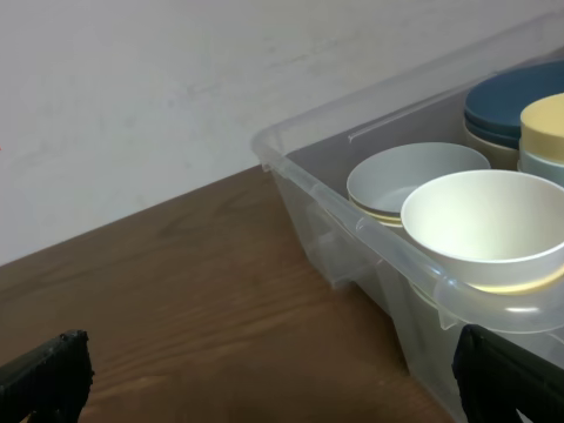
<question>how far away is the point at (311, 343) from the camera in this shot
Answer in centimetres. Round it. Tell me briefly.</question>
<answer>Close to 31 centimetres.</answer>
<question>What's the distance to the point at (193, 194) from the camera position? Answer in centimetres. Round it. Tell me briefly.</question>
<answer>Approximately 61 centimetres.</answer>
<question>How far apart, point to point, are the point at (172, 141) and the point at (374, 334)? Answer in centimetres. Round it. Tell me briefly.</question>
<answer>About 42 centimetres apart.</answer>
